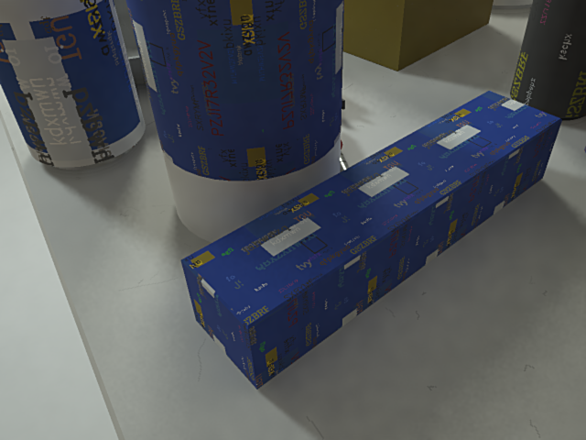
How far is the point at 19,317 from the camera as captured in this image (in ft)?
4.20

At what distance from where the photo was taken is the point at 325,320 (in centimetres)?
20.0

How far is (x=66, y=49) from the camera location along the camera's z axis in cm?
25.7

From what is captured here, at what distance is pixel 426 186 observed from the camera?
0.22 m

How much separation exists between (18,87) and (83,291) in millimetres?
115

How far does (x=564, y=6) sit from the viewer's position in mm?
284

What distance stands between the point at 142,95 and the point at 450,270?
25.1cm

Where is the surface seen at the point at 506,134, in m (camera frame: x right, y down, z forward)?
(0.101, -0.041, 0.248)

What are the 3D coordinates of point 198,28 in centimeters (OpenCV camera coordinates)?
(-3.3, -6.6, 18.2)

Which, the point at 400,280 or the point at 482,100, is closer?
the point at 400,280

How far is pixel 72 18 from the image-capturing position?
9.90 inches

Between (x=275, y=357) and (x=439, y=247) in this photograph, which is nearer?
(x=275, y=357)

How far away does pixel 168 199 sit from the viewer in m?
0.28

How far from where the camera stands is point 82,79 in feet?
0.88

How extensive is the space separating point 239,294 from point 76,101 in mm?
160

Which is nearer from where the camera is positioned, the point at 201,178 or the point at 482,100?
the point at 201,178

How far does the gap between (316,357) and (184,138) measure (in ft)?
0.34
